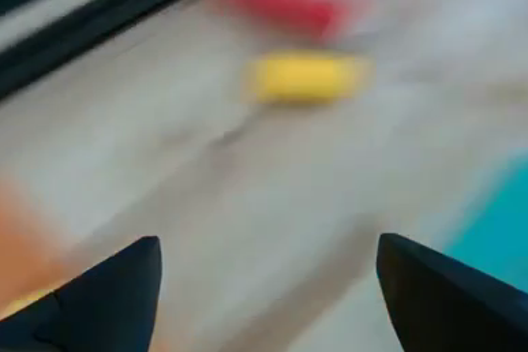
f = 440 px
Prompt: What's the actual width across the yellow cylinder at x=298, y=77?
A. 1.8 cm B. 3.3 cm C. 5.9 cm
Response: B

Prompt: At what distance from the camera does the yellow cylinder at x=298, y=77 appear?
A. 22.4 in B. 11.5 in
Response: B

